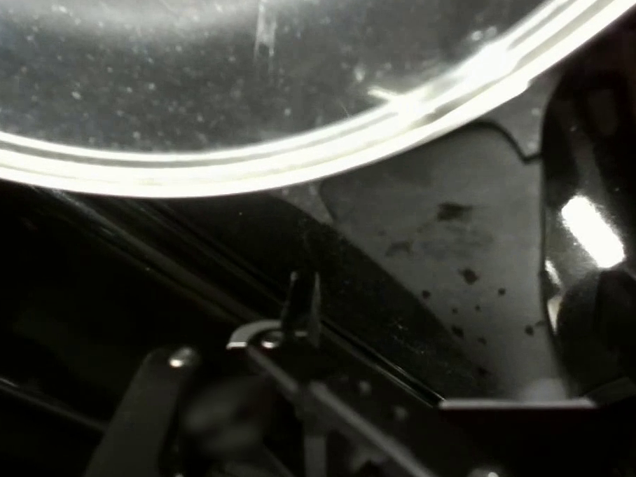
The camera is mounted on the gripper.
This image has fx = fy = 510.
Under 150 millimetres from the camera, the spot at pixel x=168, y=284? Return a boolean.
False
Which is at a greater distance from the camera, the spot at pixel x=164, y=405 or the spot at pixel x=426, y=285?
The spot at pixel x=426, y=285
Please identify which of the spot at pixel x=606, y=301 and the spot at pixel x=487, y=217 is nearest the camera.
The spot at pixel x=606, y=301
